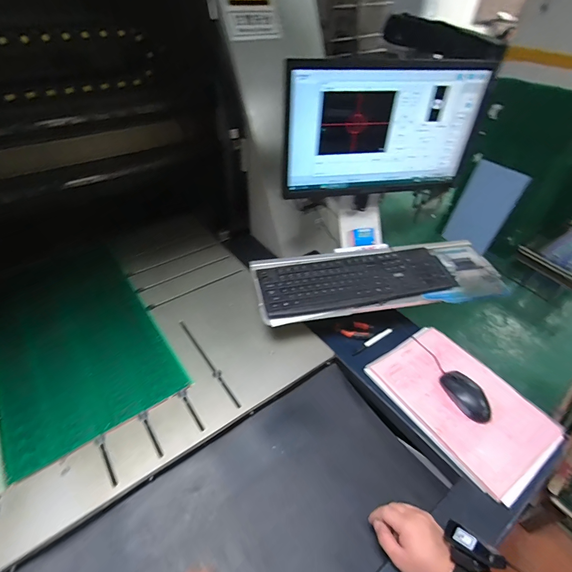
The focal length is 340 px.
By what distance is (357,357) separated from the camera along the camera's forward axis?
2.545 ft

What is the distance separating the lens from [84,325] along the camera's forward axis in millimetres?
814

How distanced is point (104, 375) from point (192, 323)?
212mm

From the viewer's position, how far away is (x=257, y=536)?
1.847 feet

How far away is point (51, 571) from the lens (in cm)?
49.2

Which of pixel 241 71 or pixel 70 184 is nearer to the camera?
pixel 241 71

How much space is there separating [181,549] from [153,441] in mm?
172

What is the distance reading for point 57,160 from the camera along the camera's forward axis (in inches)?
38.45

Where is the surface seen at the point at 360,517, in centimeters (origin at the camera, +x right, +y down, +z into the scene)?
(12.7, 39.4, 58.5)

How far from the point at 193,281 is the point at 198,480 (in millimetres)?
536

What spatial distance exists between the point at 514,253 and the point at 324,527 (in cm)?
220.4

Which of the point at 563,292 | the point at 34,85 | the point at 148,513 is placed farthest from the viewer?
the point at 563,292

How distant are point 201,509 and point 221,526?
0.043 meters

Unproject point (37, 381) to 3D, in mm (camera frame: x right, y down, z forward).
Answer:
(-505, 194, 697)

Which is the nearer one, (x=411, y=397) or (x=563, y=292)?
(x=411, y=397)

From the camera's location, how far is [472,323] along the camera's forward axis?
198.7 centimetres

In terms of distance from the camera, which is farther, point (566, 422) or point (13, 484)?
point (566, 422)

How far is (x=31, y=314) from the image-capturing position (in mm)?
851

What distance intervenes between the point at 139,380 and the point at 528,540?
3.081 ft

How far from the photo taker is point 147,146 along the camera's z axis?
3.525 ft

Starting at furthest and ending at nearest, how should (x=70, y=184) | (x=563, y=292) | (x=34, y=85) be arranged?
(x=563, y=292) > (x=70, y=184) > (x=34, y=85)

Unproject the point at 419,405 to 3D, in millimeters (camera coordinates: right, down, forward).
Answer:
(264, 236, 678)

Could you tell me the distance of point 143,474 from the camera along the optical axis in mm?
574
